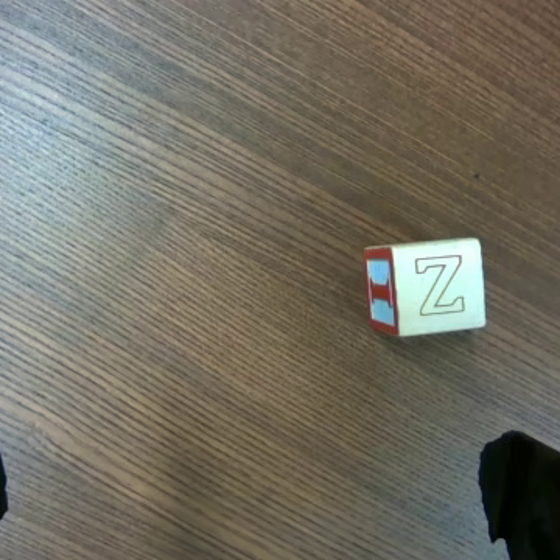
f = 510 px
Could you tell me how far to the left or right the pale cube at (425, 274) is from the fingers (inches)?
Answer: Approximately 2.2 inches right.
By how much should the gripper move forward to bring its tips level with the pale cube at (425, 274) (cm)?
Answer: That'd be 7.7 centimetres.
